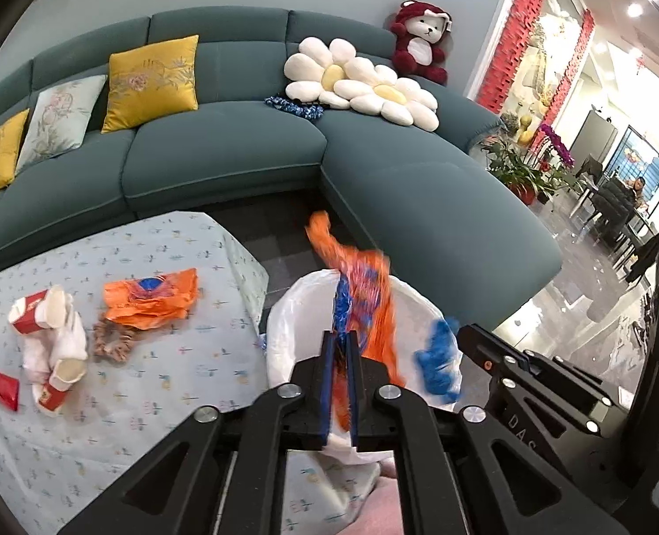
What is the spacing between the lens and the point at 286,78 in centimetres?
108.7

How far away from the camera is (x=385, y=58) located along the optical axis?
4.188 feet

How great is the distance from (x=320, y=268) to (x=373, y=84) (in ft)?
3.159

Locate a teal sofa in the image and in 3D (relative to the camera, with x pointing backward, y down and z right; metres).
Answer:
[233, 157], at (-0.757, -0.338, -0.299)

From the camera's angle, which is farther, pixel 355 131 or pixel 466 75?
pixel 466 75

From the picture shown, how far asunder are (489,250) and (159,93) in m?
1.249

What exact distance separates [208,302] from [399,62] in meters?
1.687

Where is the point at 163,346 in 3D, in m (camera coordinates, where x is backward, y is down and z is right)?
(-0.286, 0.098, -0.209)

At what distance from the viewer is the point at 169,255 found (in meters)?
0.378

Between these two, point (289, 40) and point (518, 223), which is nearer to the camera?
point (518, 223)

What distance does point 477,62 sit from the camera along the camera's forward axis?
43.41 inches

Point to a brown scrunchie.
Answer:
(113,340)

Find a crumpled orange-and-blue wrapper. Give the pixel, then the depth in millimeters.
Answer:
[365, 290], 152 millimeters

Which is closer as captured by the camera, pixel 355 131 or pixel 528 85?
pixel 355 131

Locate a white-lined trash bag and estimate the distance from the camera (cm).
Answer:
[291,307], 31.7 cm

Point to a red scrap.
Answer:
[3,388]

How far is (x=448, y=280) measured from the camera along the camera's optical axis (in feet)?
1.801

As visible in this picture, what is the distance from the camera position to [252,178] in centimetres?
82.9

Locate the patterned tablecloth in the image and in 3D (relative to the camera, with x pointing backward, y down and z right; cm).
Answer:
(171, 377), at (-26.5, 13.0, -18.9)

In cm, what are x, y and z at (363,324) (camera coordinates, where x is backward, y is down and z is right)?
(-14.8, 3.2, 1.9)

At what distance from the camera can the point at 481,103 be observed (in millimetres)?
1341

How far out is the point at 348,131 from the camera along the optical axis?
90.0 cm

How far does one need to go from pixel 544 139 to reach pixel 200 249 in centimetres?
264.5
